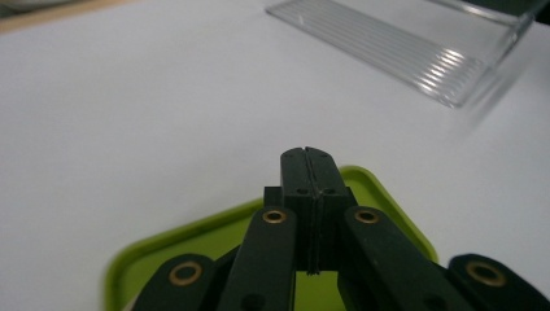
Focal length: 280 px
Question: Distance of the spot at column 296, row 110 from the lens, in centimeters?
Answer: I'd estimate 23.2 centimeters.

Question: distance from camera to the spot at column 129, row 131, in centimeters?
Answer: Close to 21.0 centimeters.

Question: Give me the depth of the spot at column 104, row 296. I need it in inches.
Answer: Maybe 5.4 inches.

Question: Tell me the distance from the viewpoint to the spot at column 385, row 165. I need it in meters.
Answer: I'd say 0.197 meters.

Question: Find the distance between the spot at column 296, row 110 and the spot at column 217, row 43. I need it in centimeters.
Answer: Around 13.4 centimeters.

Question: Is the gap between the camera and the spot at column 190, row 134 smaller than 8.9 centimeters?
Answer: No.

